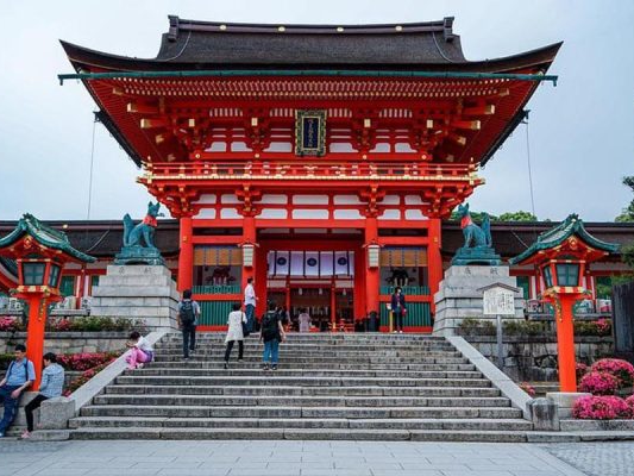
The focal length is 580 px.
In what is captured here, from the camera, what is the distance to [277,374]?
1318 centimetres

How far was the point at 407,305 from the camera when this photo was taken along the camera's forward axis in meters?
20.9

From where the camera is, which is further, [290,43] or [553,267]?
[290,43]

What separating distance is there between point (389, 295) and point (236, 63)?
9.93 m

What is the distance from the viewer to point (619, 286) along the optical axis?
1543cm

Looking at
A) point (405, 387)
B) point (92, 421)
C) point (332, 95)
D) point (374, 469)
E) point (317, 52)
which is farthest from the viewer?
point (317, 52)

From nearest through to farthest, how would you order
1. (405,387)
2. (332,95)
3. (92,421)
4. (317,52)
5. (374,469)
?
(374,469), (92,421), (405,387), (332,95), (317,52)

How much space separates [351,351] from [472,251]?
18.1 ft

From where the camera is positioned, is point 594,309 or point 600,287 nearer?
point 594,309

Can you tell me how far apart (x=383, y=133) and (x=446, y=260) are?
19.8 ft

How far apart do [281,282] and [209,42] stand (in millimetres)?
11653

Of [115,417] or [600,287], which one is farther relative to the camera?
[600,287]

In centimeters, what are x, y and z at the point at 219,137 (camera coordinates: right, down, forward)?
(-385, -397, 2280)

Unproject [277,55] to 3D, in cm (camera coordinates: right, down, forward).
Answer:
(-174, -808, 2562)

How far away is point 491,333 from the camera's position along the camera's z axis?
16.2 m

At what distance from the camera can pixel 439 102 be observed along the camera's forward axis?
21.7 metres

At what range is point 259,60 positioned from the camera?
76.9ft

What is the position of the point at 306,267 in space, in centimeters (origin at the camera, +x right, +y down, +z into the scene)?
(-46, 123, 2457)

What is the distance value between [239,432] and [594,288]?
20.1 metres

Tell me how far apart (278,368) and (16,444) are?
585cm

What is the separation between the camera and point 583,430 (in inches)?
419

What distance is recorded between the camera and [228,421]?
10530mm

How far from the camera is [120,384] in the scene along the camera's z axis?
40.5 ft
